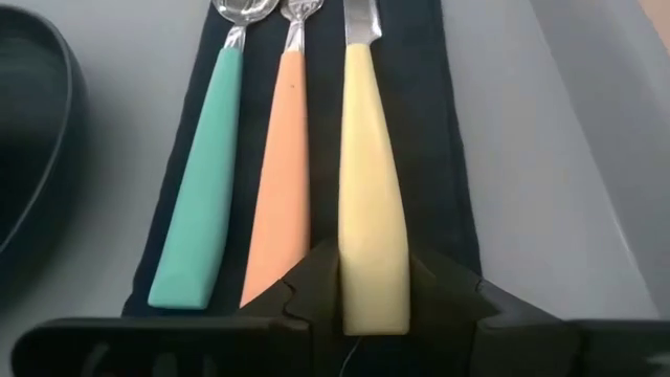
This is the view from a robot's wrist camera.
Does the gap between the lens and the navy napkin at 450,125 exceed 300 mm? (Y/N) N
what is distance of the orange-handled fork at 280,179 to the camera Roughly 11.4 cm
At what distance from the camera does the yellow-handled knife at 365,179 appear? Roughly 10.0 cm
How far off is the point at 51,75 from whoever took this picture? Roughly 16.5 cm
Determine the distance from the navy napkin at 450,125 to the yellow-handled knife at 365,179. Roughly 4.6 cm
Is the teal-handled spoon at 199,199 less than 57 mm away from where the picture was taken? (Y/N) N
